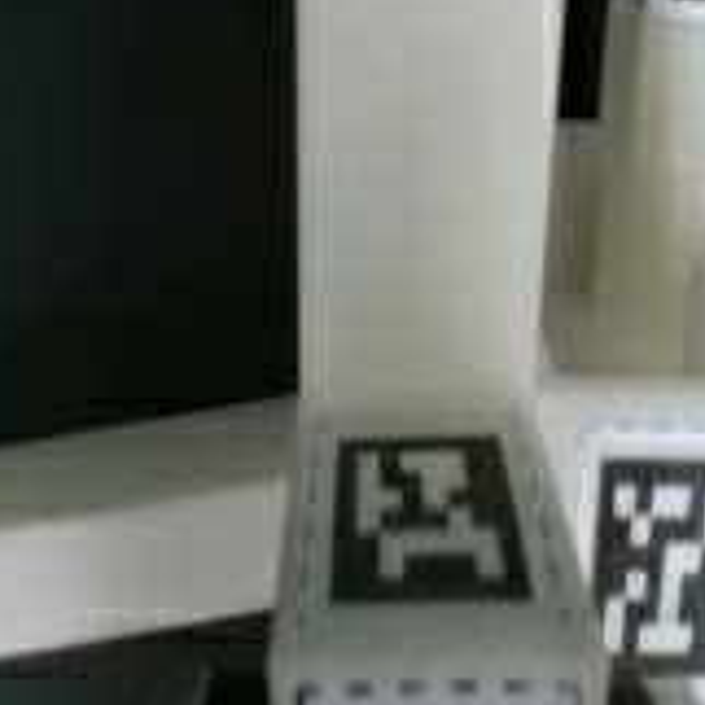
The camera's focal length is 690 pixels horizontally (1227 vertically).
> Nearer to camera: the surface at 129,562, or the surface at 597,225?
The surface at 129,562 sits closer.
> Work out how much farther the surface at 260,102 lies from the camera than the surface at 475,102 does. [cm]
Around 10 cm, I think.
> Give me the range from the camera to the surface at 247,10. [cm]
The camera is 17 cm from the surface at 247,10.
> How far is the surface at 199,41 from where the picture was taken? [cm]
Its depth is about 18 cm.
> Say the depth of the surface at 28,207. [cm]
The surface at 28,207 sits about 19 cm away.
